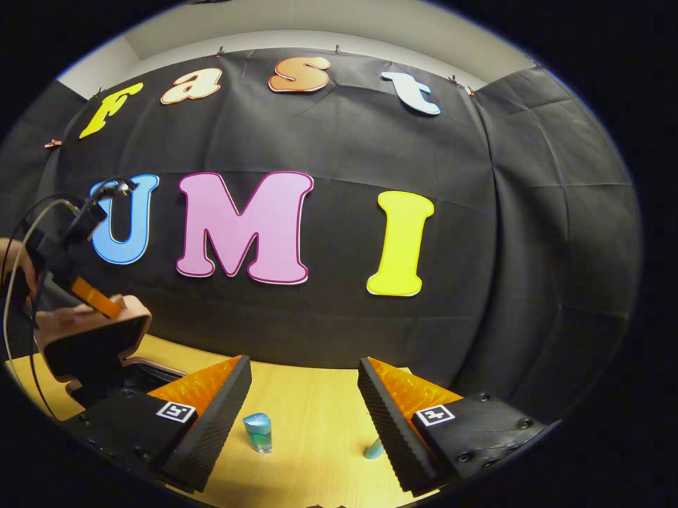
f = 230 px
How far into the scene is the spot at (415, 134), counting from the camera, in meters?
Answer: Roughly 0.585 m from the viewpoint.
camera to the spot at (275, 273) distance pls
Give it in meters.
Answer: Looks like 0.532 m.
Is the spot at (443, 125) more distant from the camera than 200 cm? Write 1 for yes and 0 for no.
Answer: 0
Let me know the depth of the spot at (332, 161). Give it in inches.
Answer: Its depth is about 21.2 in.
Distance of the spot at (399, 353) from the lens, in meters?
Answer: Estimated at 0.628 m.
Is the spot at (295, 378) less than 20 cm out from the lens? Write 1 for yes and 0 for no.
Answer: 0
